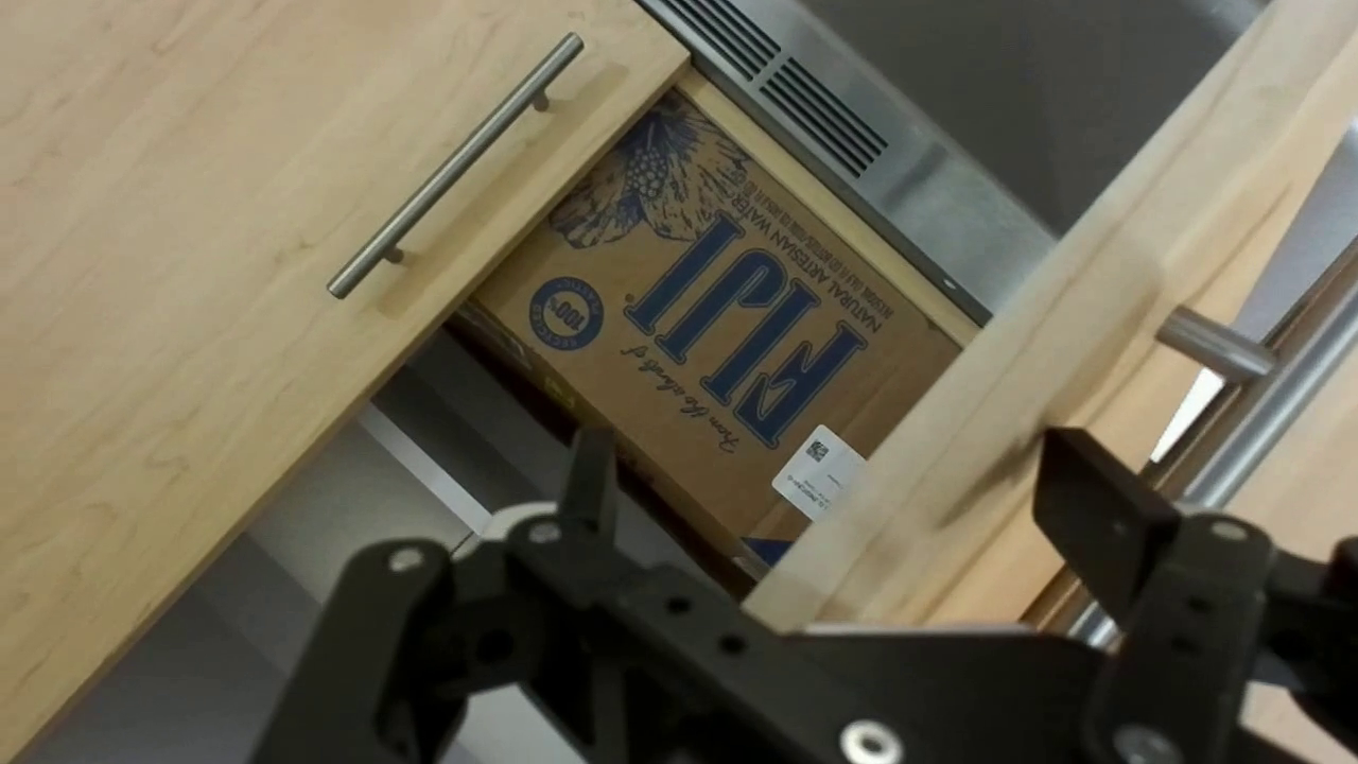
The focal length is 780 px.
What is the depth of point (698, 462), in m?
0.481
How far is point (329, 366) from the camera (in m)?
0.441
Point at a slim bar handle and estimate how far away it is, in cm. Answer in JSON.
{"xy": [457, 163], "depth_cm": 43.1}
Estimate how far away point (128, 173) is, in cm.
44.9
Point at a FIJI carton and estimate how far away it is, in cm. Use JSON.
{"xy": [721, 308], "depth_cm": 48.7}
